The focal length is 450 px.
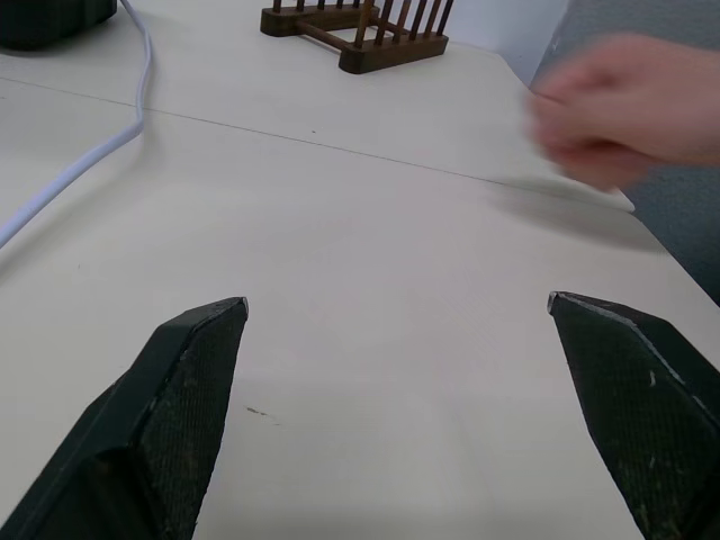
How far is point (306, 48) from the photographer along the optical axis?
0.424 meters

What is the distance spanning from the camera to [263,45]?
0.402m

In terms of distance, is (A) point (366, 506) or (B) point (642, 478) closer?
(B) point (642, 478)

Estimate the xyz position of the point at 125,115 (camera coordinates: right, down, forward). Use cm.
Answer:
(-13.5, -9.1, 26.0)

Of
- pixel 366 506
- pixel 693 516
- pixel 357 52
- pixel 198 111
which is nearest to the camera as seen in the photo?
pixel 693 516

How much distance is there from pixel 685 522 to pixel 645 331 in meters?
0.028

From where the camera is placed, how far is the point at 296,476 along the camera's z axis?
0.408 ft

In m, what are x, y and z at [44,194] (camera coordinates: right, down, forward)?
(-0.126, -0.031, 0.179)

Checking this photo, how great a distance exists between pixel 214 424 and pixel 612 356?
7.3 cm

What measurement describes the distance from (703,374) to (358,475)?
96 mm

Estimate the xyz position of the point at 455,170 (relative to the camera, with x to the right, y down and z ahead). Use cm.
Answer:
(6.8, -6.7, 30.0)

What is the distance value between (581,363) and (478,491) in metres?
0.067

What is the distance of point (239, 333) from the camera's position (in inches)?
3.84

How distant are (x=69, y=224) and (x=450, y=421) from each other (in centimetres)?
16.7

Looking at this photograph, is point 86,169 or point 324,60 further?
point 324,60

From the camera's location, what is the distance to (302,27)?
437mm

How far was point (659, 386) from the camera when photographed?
66mm

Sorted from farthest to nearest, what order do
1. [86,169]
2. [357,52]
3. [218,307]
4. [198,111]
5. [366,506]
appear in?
[357,52] → [198,111] → [86,169] → [366,506] → [218,307]

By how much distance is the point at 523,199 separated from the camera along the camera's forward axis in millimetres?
292

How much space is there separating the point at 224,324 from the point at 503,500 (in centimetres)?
10.3

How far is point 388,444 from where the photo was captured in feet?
0.463

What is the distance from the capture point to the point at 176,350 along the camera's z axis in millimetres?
70

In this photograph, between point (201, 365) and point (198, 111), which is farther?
point (198, 111)
